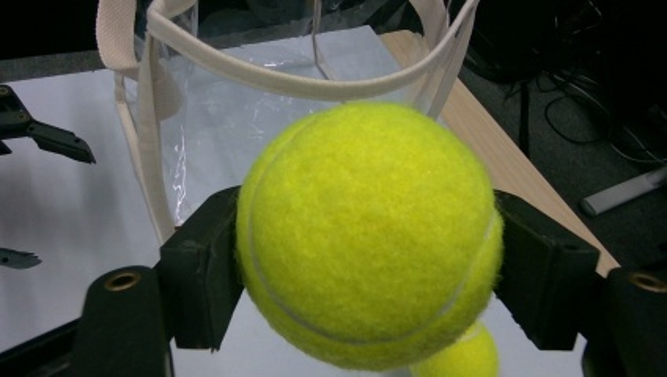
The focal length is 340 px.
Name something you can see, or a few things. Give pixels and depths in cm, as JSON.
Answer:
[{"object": "yellow tennis ball", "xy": [368, 236], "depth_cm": 6.5}]

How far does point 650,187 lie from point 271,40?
1.545 m

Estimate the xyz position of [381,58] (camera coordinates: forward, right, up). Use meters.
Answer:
(0.482, 0.069, 0.183)

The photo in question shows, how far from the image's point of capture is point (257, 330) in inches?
10.94

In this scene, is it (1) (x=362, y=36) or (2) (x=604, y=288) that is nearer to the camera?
(2) (x=604, y=288)

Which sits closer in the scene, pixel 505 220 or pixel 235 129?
pixel 505 220

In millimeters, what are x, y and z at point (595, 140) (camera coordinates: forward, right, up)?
(1439, 1115, 202)

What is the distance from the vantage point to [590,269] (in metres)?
0.067

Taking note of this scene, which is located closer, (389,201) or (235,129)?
(389,201)

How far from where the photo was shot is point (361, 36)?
0.499 m

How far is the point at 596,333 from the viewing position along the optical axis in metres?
0.066

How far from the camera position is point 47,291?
268 millimetres

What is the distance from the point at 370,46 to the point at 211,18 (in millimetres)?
219

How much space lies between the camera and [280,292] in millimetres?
71

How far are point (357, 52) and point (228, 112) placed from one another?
8.14 inches

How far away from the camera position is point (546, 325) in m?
0.071

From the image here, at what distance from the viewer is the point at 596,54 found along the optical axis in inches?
64.77

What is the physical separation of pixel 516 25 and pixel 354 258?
1.699 meters
